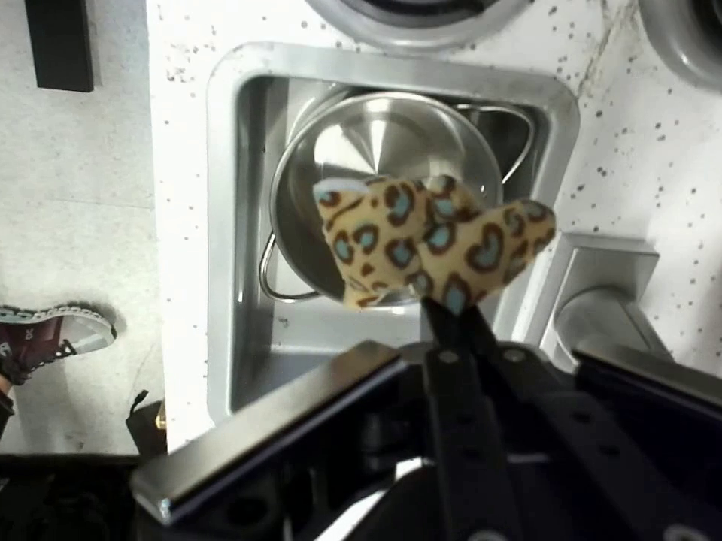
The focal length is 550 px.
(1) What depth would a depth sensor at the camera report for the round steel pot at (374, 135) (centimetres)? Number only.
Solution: 28.3
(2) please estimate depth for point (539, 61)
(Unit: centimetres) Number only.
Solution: 26.0
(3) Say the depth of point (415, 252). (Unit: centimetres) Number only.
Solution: 15.4
